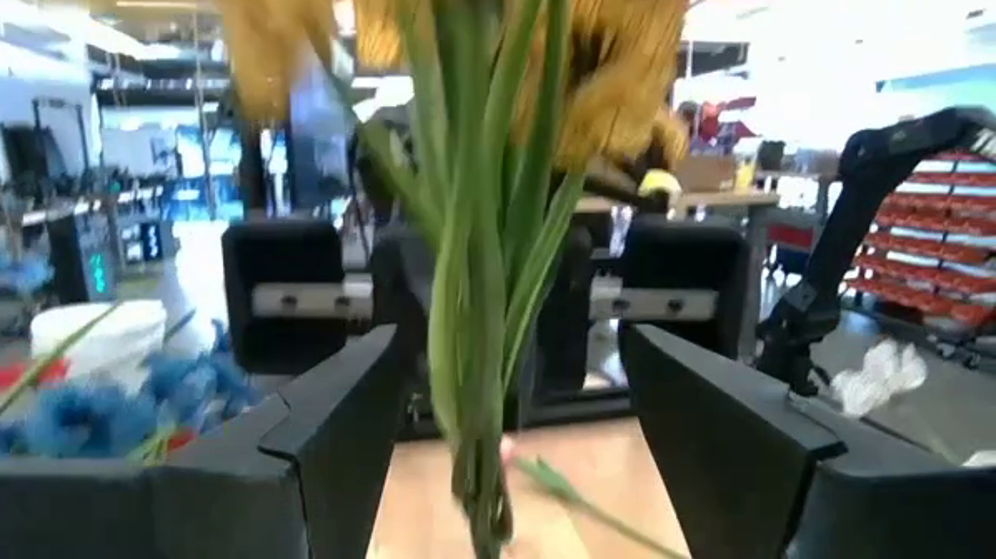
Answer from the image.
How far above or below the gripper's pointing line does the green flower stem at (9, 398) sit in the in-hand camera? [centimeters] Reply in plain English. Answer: In the tool frame, the up-or-down offset from the tool line to the green flower stem at (9, 398) is 7.1cm down.
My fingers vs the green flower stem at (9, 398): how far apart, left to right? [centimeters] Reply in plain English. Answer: The lateral shift required before the jaws line up with the green flower stem at (9, 398) is 20.0cm left.
